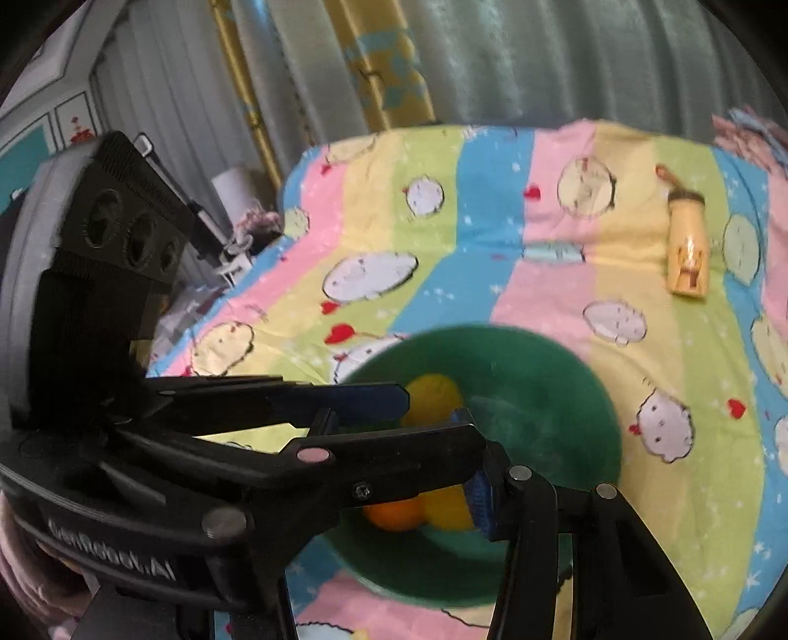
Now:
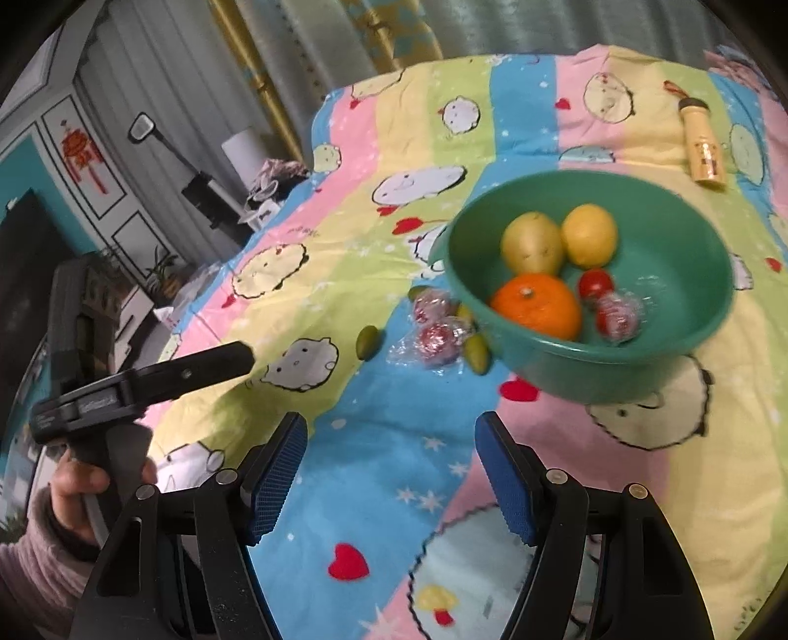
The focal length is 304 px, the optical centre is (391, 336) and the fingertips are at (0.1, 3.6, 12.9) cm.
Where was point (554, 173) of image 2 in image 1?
[477, 325]
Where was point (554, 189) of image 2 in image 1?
[471, 343]
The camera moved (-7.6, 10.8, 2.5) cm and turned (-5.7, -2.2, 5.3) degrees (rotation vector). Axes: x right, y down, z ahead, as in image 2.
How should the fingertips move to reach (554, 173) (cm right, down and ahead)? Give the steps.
Match in image 1: (477, 325)
Lens distortion: too large to triangulate
Depth ≈ 21.1 cm
Right of the camera ≈ 14.3 cm
Down from the camera ≈ -14.3 cm
From the fingertips = (right, down, depth) − fingertips = (14.3, -14.3, 21.1) − (0.1, 3.6, 12.9) = (14.2, -17.9, 8.2) cm
Between the fingers? no
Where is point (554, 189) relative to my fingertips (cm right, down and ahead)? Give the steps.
Match in image 1: (471, 343)
Lens distortion: too large to triangulate
Depth ≈ 21.9 cm
Right of the camera ≈ 14.5 cm
Down from the camera ≈ -13.0 cm
From the fingertips = (right, down, depth) − fingertips = (14.5, -13.0, 21.9) − (0.1, 3.6, 12.9) = (14.4, -16.6, 9.0) cm
Between the fingers? no
